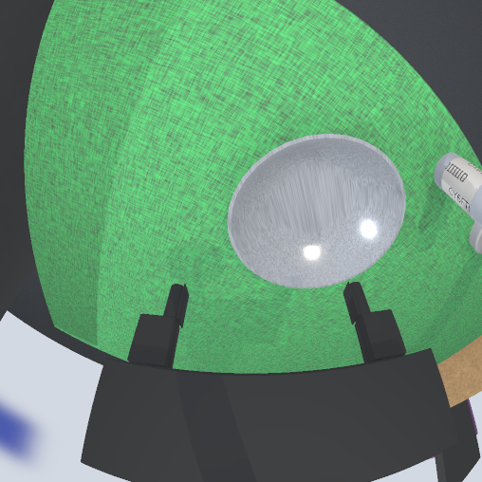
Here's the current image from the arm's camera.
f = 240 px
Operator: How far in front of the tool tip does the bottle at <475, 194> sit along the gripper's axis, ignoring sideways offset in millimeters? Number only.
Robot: 52
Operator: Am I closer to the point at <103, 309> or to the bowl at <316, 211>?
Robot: bowl at <316, 211>
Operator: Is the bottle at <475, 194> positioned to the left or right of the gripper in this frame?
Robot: right
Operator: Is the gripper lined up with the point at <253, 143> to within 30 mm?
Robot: No.
